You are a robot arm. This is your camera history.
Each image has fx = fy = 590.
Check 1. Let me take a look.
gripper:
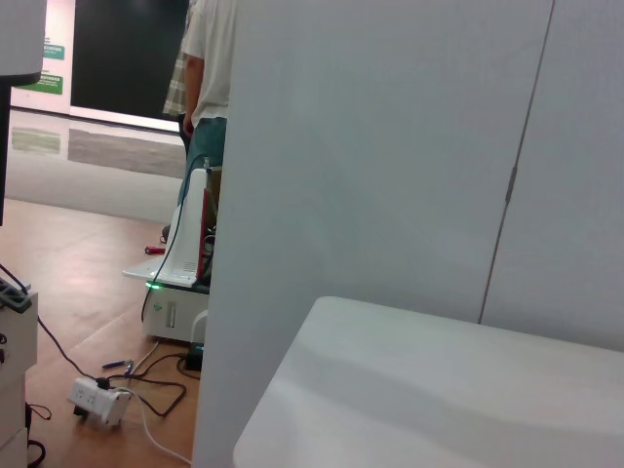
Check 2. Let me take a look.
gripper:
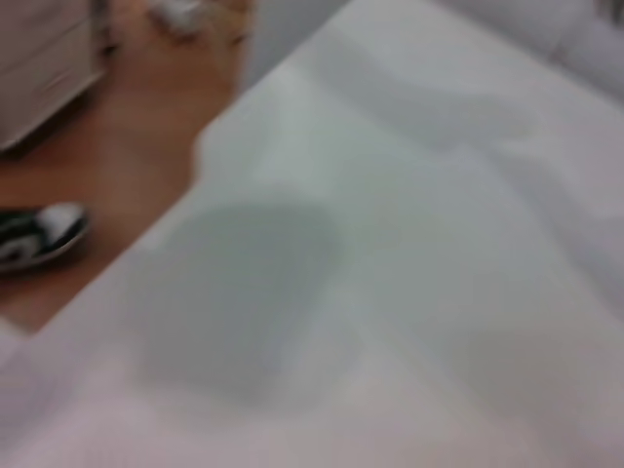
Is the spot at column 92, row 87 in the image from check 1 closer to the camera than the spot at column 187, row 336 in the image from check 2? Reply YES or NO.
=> NO
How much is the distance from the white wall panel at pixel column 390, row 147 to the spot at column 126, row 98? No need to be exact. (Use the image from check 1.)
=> ~14 ft
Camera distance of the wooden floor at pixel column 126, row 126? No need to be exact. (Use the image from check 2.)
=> ~4 ft
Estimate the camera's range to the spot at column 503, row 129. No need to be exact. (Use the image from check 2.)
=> ~2 ft
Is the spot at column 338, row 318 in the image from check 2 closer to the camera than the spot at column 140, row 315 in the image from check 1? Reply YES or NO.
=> YES
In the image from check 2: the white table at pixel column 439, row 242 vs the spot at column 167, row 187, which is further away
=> the spot at column 167, row 187
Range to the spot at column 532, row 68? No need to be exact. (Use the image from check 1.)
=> ~2 ft
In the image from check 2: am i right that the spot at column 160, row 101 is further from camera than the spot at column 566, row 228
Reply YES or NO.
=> YES
